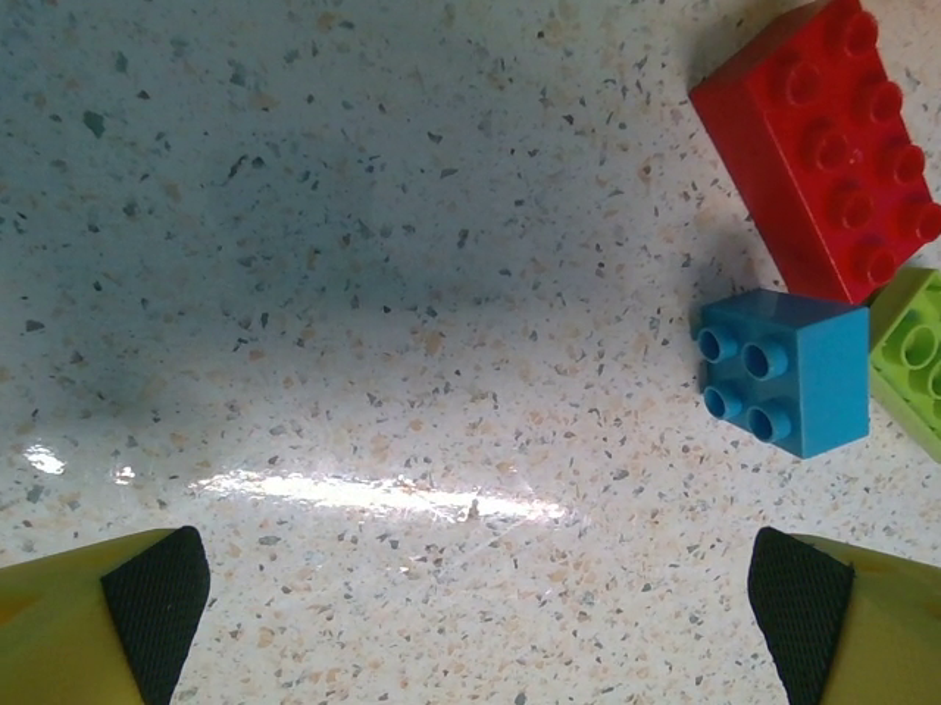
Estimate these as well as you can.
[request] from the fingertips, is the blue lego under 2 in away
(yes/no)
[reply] No.
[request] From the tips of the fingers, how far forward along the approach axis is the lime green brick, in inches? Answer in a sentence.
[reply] Looking down the gripper's axis, the fingertips are behind the lime green brick by 2.9 in.
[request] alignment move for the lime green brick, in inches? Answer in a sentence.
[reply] The in-plane displacement between the gripper axis and the lime green brick amounts to 4.4 in to the right and 0.6 in up.
